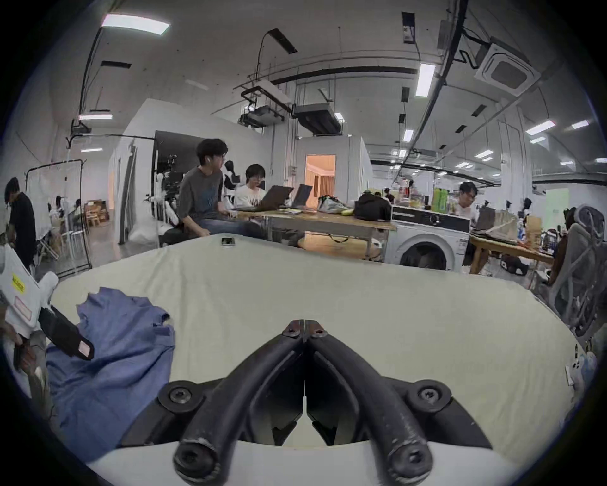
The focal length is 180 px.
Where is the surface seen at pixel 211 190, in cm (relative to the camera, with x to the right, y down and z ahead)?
(-77.2, -44.4, 135.4)

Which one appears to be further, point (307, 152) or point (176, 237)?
point (307, 152)

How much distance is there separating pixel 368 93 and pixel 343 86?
3.211ft

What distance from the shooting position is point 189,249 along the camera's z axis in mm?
772

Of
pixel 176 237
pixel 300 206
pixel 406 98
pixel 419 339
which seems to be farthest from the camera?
pixel 406 98

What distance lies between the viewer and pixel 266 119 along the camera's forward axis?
15.840 feet

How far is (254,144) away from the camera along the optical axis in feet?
17.196

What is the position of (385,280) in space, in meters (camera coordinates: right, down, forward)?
(0.316, 0.143, 0.633)

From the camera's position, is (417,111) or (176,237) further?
(417,111)

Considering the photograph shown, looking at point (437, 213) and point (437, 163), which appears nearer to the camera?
point (437, 213)

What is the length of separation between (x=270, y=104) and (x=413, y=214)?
5.853 metres

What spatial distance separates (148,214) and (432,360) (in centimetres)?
405.1

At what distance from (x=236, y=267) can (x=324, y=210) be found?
0.805 meters

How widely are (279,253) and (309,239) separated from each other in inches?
35.72

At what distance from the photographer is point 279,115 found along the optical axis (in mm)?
4983

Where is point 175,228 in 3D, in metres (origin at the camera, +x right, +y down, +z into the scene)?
(-1.896, -0.212, 2.231)

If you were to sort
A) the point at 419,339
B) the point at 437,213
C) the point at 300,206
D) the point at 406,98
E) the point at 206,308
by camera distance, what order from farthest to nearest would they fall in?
1. the point at 406,98
2. the point at 300,206
3. the point at 437,213
4. the point at 206,308
5. the point at 419,339

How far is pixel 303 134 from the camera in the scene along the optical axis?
236.63 inches

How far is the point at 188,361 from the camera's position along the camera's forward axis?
0.226 metres

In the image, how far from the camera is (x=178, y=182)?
2319mm

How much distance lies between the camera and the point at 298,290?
531mm

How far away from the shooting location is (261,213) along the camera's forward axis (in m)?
1.118

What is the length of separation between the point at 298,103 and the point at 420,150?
534.2 centimetres
